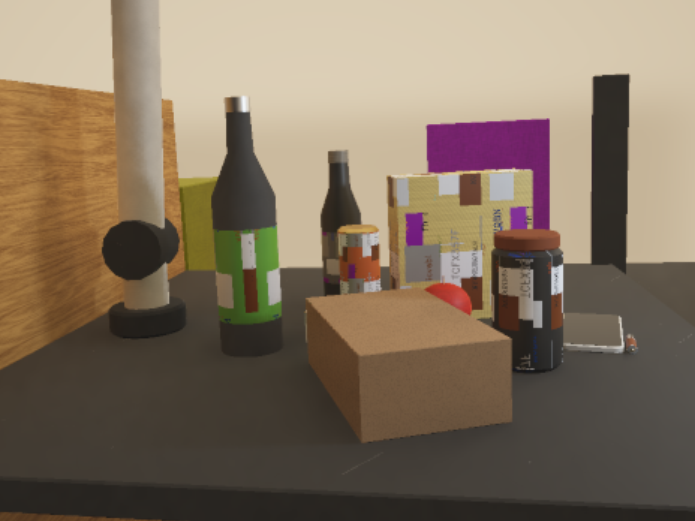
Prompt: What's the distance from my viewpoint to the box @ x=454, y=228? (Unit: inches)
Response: 36.0

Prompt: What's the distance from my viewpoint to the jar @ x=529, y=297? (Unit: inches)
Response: 27.8

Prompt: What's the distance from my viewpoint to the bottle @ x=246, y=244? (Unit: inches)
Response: 31.0

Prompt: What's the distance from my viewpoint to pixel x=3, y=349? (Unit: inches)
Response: 32.0

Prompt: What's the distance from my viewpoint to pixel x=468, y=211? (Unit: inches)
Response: 35.9

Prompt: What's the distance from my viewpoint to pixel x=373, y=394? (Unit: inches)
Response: 22.4

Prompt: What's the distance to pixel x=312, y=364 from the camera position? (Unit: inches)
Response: 30.0

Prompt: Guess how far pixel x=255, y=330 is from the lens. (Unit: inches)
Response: 31.8

